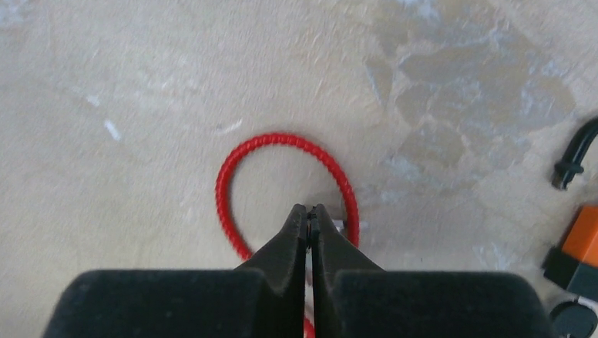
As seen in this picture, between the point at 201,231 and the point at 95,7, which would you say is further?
the point at 201,231

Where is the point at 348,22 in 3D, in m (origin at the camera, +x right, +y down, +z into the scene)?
(0.020, -0.059, 0.136)

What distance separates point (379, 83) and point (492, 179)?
72mm

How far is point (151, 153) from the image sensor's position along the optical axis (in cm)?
15.0

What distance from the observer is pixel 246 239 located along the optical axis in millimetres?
161

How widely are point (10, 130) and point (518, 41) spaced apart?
21.9cm

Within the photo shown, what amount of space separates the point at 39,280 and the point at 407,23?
208mm

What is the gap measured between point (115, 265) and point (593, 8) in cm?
24.3

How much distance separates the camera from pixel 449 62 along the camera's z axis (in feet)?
0.461

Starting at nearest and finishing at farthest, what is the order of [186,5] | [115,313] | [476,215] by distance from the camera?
[115,313], [186,5], [476,215]

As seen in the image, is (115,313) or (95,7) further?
(95,7)

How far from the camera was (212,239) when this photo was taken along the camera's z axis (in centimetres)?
16.0

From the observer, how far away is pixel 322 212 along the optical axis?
129 millimetres

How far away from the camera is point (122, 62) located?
0.458ft

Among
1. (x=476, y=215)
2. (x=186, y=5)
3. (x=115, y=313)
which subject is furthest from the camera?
(x=476, y=215)

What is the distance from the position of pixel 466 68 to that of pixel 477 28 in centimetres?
1.6

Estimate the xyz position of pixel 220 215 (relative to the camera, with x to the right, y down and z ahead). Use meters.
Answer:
(-0.036, 0.021, 0.155)

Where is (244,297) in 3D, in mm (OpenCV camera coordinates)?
(-5, 13, 33)

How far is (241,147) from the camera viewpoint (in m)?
0.146

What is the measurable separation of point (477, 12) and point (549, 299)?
15.3 cm

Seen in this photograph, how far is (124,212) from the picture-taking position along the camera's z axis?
157mm

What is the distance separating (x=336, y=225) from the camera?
157 millimetres

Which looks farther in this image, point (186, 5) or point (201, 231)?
point (201, 231)
